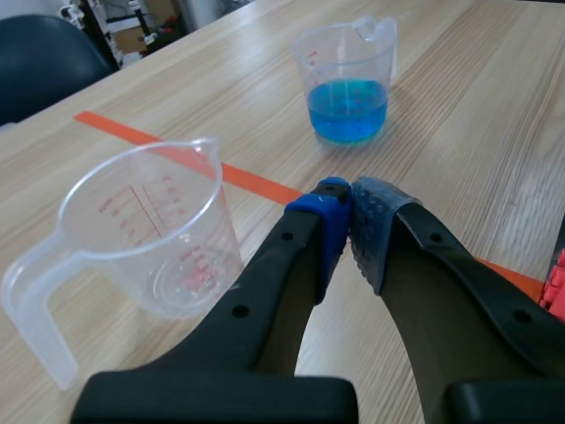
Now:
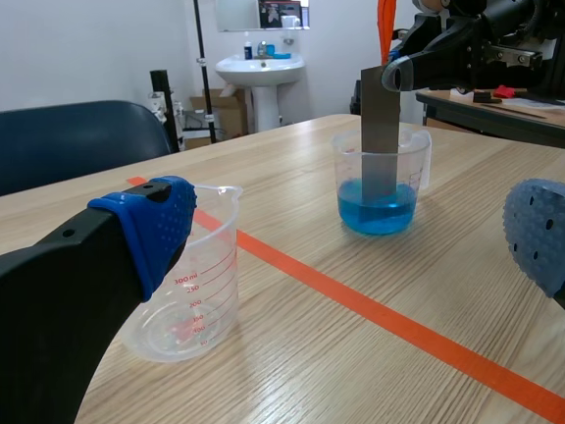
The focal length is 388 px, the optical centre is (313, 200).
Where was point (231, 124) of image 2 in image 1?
[160, 5]
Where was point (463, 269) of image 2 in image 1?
[440, 166]
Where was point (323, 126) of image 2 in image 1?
[270, 7]
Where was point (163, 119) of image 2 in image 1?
[80, 14]
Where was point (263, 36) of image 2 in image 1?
out of view
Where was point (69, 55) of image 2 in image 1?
out of view
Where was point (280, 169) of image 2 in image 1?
[236, 74]
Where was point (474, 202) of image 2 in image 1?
[443, 85]
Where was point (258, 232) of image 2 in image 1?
[234, 158]
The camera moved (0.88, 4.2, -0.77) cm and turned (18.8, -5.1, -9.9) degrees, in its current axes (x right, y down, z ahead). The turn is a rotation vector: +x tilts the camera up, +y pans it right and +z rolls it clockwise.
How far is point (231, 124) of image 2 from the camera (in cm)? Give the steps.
In image 1: (160, 5)
Lens distortion: small
With the camera's turn undone = (160, 5) rotated by (-18.8, 5.1, 9.9) degrees = (233, 132)
Disparity in y = 132 − 124 = 8 px, too small to triangulate
Depth ≈ 255.0 cm
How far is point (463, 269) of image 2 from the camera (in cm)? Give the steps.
In image 1: (440, 166)
Lens distortion: small
With the camera's turn undone = (440, 166) rotated by (-18.8, 5.1, 9.9) degrees = (478, 323)
Disparity in y = 323 − 269 = 54 px
Pixels from centre = 323 − 200 = 123 px
Depth = (focal length × move down − pixels from centre × move ahead) ÷ disparity = (388 × 4.2 − 123 × (-0.77)) ÷ 54 = (1629.6 − (-94.71)) ÷ 54 = 1724.31 ÷ 54 = 31.9 cm
